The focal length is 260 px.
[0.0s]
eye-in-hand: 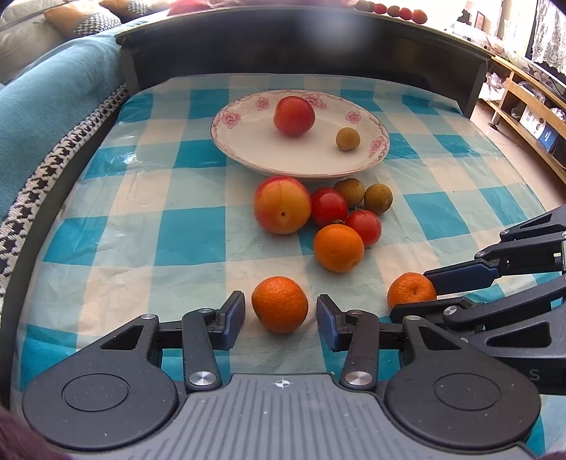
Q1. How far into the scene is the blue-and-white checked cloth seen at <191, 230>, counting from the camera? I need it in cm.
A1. 20.7

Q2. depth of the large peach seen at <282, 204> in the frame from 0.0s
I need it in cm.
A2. 18.4

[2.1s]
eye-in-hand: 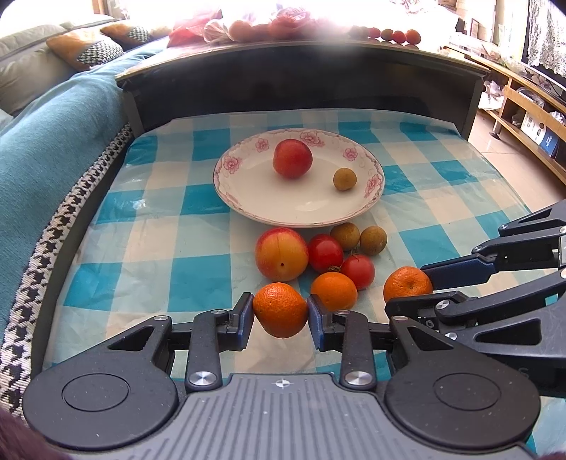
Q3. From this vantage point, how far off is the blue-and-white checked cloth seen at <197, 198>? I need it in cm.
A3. 29.9

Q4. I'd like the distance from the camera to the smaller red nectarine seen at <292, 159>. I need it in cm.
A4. 28.6

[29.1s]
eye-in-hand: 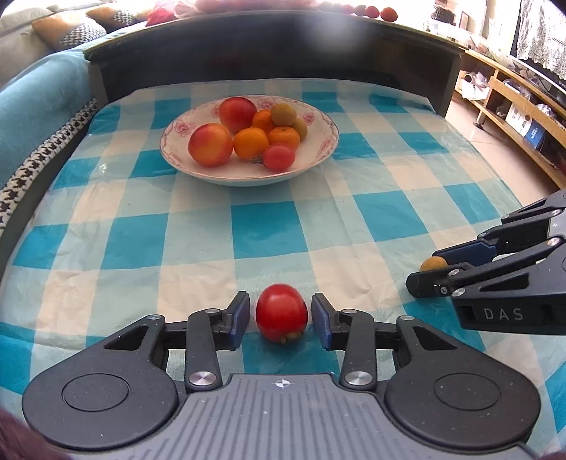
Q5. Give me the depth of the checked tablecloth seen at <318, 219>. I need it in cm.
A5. 22.3

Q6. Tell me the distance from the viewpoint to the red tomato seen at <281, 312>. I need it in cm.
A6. 13.5

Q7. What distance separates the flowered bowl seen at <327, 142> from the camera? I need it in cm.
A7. 25.6

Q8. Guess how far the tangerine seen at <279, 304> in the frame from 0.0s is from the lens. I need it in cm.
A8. 13.7

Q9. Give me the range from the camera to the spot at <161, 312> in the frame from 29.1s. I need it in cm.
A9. 16.3

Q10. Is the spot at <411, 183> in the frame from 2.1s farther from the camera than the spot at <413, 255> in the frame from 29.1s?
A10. Yes.

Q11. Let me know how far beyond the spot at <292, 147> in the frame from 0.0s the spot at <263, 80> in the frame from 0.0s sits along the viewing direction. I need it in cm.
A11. 7.0

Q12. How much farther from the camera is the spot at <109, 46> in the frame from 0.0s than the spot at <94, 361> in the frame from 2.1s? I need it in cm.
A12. 23.5

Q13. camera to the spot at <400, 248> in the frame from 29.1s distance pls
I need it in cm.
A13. 20.4

